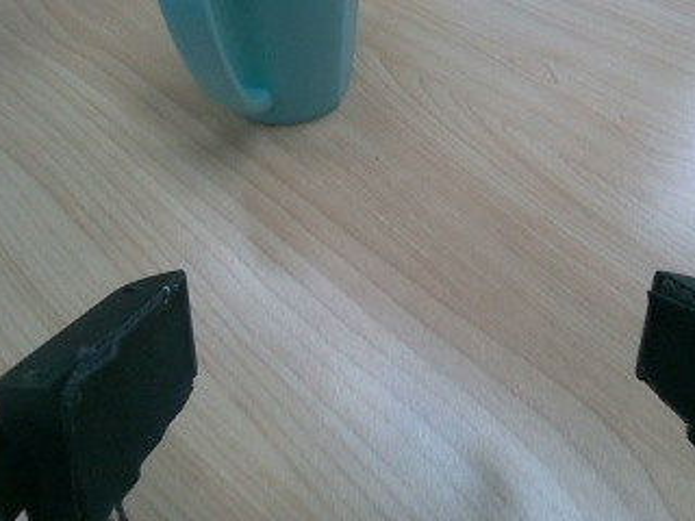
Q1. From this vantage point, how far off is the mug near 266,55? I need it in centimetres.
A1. It's about 19.5 centimetres away.

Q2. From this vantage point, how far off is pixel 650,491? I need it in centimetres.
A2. It's about 13.8 centimetres away.

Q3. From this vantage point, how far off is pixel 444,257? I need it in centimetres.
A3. It's about 18.8 centimetres away.

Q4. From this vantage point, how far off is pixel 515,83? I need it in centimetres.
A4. It's about 24.9 centimetres away.

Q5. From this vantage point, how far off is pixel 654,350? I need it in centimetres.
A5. It's about 8.3 centimetres away.

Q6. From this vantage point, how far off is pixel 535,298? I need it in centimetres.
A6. It's about 17.7 centimetres away.

